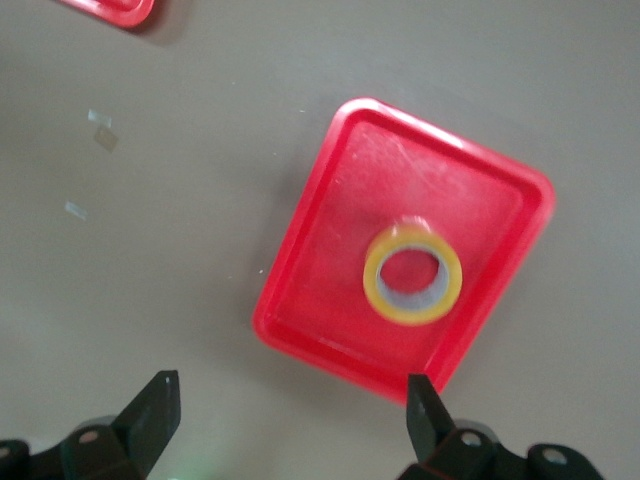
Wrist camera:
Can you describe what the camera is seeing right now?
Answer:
A red rectangular tray sits at an angle on a plain grey surface, with a roll of yellow tape lying in it. Two black gripper fingers reach in from the bottom edge, and part of another red object shows at the top left. A few small pale scraps are stuck to the surface on the left.
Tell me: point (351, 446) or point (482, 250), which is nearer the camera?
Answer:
Point (482, 250)
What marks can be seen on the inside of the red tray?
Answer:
The inside of the tray has faint, pale scuffs and scratches.
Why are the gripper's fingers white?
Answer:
The gripper's fingers are actually black, not white.
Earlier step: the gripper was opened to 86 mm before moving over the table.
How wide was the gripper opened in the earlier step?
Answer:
86 mm
